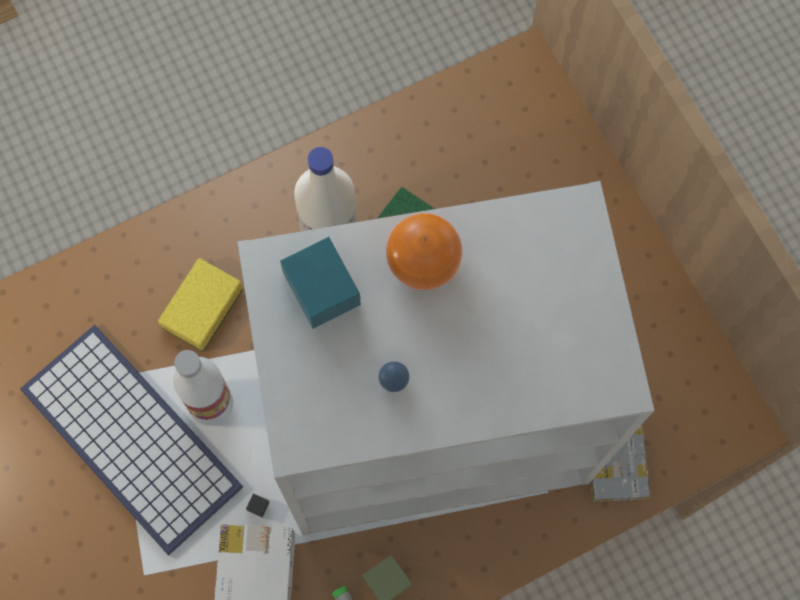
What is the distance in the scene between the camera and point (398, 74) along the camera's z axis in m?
2.796

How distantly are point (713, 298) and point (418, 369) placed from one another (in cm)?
62.5

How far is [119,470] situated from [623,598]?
108.1cm

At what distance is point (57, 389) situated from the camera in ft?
6.053

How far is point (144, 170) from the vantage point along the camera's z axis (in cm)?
273.4

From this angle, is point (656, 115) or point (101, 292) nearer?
point (656, 115)

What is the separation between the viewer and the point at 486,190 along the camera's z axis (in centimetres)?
194.8

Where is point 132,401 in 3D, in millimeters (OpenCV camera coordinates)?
(-354, 134, 1841)

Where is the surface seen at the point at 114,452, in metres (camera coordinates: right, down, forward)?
(-0.374, 0.200, 1.822)

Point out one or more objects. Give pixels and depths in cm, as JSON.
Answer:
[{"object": "block", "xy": [257, 505], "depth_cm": 179.9}, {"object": "keyboard", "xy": [131, 439], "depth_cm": 183.0}]

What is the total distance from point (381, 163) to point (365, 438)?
674 millimetres

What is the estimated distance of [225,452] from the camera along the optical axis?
1.840 meters

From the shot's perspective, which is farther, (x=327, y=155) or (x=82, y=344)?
(x=82, y=344)

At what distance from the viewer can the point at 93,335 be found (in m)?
1.866

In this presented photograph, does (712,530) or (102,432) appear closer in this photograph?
(102,432)

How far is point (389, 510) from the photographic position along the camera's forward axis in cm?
180.9

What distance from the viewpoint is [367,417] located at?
1.376m

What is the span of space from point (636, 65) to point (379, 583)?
2.378 ft
